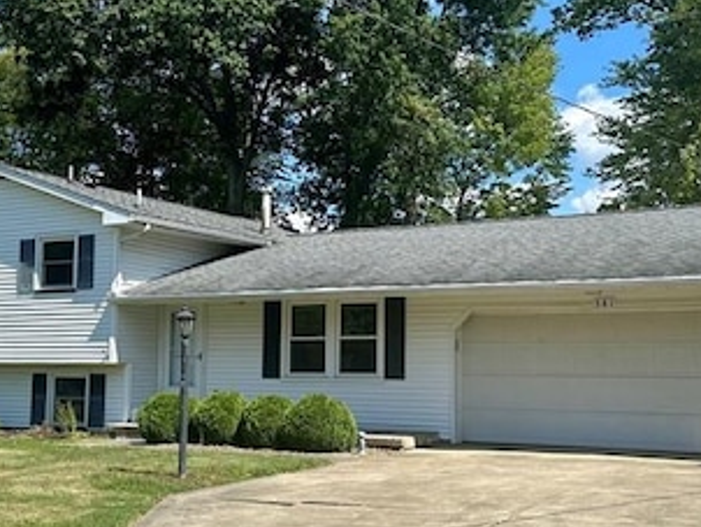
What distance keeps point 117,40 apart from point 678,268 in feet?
69.8

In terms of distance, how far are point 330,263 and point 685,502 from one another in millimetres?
9321

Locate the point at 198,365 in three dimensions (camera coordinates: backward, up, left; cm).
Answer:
(-1760, -190, 282)

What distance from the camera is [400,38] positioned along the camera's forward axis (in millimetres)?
28905

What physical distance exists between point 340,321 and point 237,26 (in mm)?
14779

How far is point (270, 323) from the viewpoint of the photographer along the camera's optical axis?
54.8 feet

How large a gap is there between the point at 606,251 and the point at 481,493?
6303mm

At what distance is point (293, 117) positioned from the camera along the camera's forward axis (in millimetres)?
32797

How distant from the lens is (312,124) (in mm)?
32117

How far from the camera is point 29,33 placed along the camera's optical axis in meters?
29.5

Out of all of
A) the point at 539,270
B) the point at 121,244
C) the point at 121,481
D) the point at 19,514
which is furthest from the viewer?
the point at 121,244

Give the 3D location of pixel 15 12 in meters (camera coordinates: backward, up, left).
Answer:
(-29.70, 7.76, 10.40)

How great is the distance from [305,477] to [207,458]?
1.99m

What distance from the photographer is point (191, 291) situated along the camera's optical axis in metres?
16.6

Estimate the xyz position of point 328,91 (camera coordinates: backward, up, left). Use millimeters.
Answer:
(-29837, 5348, 689)

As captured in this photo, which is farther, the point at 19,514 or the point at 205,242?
the point at 205,242

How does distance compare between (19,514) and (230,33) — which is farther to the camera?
(230,33)

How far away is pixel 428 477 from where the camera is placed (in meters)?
10.9

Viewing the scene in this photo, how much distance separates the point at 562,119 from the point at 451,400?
18.8 m

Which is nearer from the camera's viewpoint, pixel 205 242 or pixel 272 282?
pixel 272 282

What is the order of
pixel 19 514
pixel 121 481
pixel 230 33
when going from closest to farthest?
pixel 19 514 → pixel 121 481 → pixel 230 33

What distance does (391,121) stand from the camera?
2853 cm

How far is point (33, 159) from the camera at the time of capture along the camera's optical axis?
32.5 m
